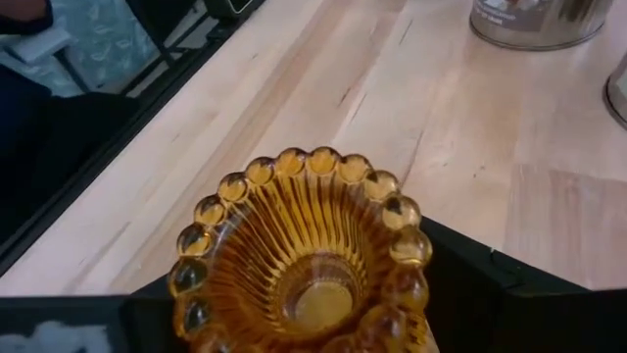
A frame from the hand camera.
**Question:** Estimate the camera's range to the surface at (189, 80). A rough figure will do. Reply in plain English.
**Answer:** About 249 millimeters from the camera.

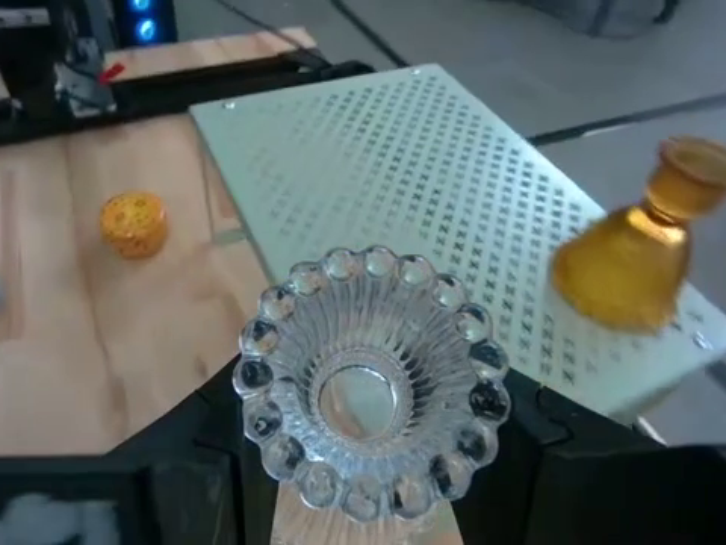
**Question:** Estimate the camera's range to the surface at (86, 224). A rough figure will do. Reply in plain English.
**Answer:** About 474 millimeters from the camera.

